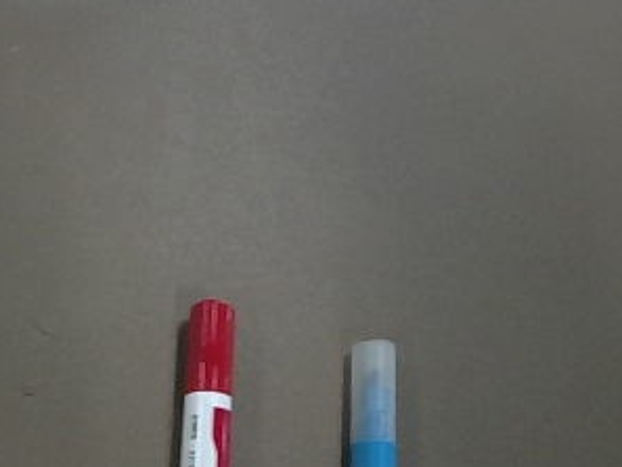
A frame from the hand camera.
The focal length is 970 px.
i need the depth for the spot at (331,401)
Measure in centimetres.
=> It's 33.3 cm away.
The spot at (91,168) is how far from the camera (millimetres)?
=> Approximately 336 mm.
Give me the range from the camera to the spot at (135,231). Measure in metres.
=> Estimated at 0.333 m.
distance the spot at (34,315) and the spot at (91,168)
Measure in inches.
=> ~2.3 in
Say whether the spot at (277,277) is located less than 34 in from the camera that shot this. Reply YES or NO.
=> YES
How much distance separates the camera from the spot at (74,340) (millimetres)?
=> 309 mm or so.
